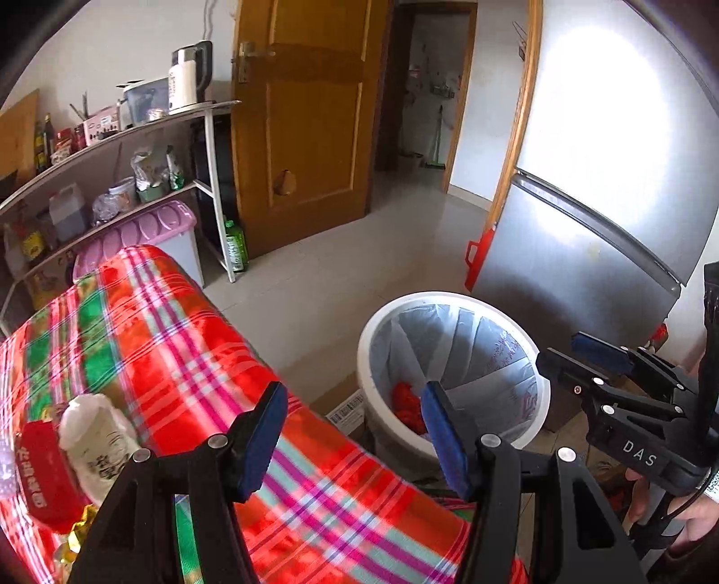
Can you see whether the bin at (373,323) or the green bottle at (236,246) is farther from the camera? green bottle
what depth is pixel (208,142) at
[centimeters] 68.2
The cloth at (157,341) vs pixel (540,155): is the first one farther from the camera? No.
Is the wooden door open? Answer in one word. Yes
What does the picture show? Black grippers with blue pads are over a table with a plaid cloth, next to a lined trash bin in a home with a silver fridge and a wooden door.
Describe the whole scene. A table covered with a red, green and white plaid cloth stands in the foreground, with some crumpled packaging on its left side and a white-rimmed bin with a clear liner beside it. Behind it are metal shelves crowded with household items, an open wooden door and a silver fridge. Black gripper parts with blue pads reach into view from the bottom and right.
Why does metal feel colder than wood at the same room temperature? Metal conducts heat away from your skin faster than wood does.
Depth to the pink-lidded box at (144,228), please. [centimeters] 79.3
